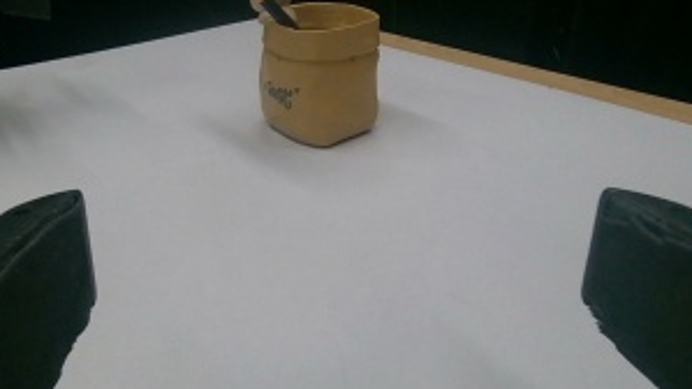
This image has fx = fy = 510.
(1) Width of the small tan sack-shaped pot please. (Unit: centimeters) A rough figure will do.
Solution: 8
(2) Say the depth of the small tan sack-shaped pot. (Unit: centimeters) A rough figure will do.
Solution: 30
